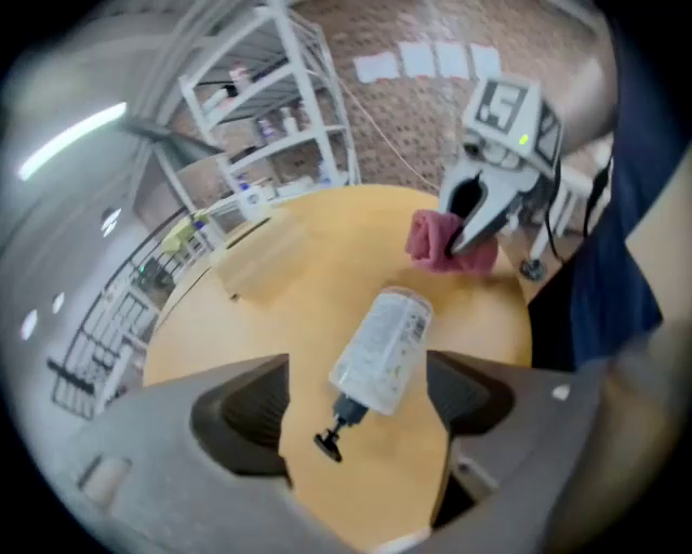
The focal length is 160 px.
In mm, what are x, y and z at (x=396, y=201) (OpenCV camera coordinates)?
(128, -217, 452)

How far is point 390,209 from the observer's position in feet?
1.39

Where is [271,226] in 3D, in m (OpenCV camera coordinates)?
(-0.183, -0.108, 0.337)

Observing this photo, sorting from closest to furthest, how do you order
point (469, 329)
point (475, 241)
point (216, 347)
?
point (475, 241) < point (469, 329) < point (216, 347)

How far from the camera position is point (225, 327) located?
259 millimetres

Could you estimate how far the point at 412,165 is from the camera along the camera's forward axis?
4.064ft

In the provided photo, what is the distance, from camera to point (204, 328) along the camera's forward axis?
0.27 meters

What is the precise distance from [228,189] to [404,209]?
8.342 ft

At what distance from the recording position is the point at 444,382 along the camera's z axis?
6.5 centimetres

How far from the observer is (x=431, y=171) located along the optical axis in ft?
4.04

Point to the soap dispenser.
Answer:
(383, 346)

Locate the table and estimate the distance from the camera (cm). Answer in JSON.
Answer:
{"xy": [292, 314], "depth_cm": 25.5}

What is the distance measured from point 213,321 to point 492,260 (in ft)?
1.69

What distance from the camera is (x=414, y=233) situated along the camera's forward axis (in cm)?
18.2

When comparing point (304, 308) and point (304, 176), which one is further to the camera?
point (304, 176)

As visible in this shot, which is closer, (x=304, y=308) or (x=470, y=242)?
(x=470, y=242)

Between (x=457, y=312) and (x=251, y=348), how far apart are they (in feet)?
1.03

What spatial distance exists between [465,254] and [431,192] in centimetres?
155.0

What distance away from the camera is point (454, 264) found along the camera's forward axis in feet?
0.61
